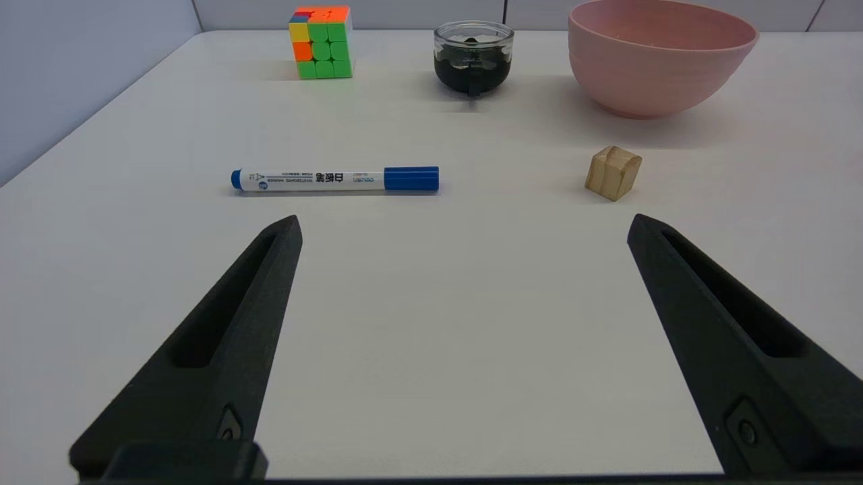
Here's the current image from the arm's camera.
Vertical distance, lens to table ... 17.7 centimetres
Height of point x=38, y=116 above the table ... 2.2 centimetres
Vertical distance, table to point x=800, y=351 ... 11.3 centimetres
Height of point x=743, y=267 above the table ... 0.0 centimetres
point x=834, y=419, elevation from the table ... 11.6 centimetres
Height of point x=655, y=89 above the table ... 3.9 centimetres
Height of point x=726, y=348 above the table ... 10.9 centimetres
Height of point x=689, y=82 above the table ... 4.6 centimetres
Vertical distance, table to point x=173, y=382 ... 11.5 centimetres
